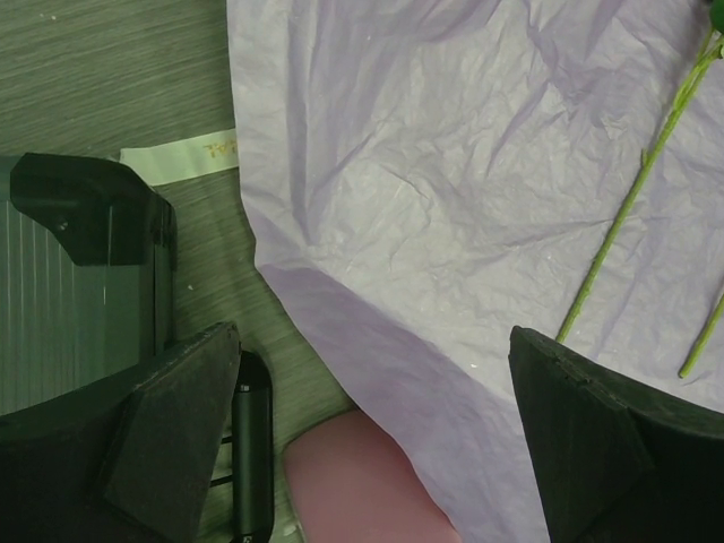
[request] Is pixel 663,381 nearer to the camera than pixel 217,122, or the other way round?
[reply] Pixel 217,122
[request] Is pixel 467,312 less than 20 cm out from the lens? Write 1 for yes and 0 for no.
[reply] 0
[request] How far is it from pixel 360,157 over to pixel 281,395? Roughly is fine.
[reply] 17 cm
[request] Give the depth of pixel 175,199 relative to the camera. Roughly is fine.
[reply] 32 cm
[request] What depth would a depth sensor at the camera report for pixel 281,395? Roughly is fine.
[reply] 33 cm
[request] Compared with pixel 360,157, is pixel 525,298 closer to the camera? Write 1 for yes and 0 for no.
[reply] 0
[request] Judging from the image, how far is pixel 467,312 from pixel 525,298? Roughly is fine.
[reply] 5 cm
